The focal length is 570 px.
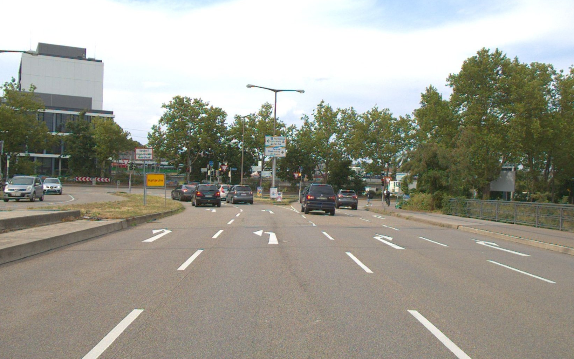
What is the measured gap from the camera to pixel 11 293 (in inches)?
290

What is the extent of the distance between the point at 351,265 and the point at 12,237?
716cm

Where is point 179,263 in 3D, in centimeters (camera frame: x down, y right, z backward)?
(147, -197, -1040)

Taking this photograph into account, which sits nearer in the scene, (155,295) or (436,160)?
(155,295)

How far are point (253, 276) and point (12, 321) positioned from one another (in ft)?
12.9

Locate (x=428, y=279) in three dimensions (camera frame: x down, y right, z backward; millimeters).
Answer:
(1586, 2352, -9408)

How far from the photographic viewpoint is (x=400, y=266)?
10.9 m

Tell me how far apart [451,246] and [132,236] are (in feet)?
28.6

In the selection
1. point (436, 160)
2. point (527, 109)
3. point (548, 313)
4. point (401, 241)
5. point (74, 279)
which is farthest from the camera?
point (527, 109)

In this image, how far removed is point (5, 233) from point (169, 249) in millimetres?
3664

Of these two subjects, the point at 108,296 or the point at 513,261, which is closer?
the point at 108,296

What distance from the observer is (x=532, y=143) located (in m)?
74.7

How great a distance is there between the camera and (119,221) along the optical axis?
18.1 meters

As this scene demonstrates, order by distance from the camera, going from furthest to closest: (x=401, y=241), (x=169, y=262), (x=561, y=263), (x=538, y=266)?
(x=401, y=241)
(x=561, y=263)
(x=538, y=266)
(x=169, y=262)

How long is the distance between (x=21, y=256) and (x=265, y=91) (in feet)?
137

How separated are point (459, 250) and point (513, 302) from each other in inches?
266

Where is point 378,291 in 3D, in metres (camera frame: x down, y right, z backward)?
(1.52, 1.30, -8.04)

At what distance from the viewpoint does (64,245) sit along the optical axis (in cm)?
1295

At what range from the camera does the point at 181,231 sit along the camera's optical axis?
57.5ft

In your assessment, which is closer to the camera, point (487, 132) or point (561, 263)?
point (561, 263)

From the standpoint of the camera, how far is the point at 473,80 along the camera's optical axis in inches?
3021

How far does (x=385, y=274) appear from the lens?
9776 mm

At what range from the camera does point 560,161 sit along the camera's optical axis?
78.0 m
